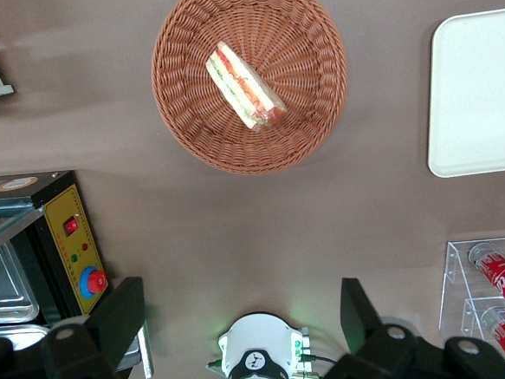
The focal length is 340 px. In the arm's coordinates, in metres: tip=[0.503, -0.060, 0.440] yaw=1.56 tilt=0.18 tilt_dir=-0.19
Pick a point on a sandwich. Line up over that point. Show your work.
Sandwich: at (245, 86)
Where the gripper would land: (268, 122)
Offset right in the picture ≈ -0.030 m
Offset up in the picture ≈ 0.065 m
Picture right, in the arm's axes = (cos(yaw), sin(yaw)) = (cos(1.56), sin(1.56)) = (0.011, 1.000)
Picture up, in the arm's axes = (-sin(yaw), cos(yaw)) = (-1.000, 0.011)
Move = offset right × picture right + offset up × picture up = -0.030 × (0.011, 1.000) + 0.065 × (-1.000, 0.011) = (-0.065, -0.029) m
Goal = tip + move = (0.503, -0.060) + (-0.065, -0.029) = (0.438, -0.089) m
Length of the move = √((-0.065)² + (-0.029)²) = 0.071 m
Lined up already (within 0.02 m)? 0.071 ≥ 0.02, so no
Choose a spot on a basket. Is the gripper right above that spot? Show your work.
Basket: at (293, 23)
Where the gripper would land: (268, 122)
Offset right in the picture ≈ 0.038 m
Offset up in the picture ≈ 0.150 m
Picture right, in the arm's axes = (cos(yaw), sin(yaw)) = (cos(1.56), sin(1.56)) = (0.011, 1.000)
Picture up, in the arm's axes = (-sin(yaw), cos(yaw)) = (-1.000, 0.011)
Move = offset right × picture right + offset up × picture up = 0.038 × (0.011, 1.000) + 0.150 × (-1.000, 0.011) = (-0.150, 0.040) m
Goal = tip + move = (0.503, -0.060) + (-0.150, 0.040) = (0.353, -0.020) m
Length of the move = √((-0.150)² + 0.040²) = 0.155 m
Lined up (within 0.02 m)? 0.155 ≥ 0.02, so no
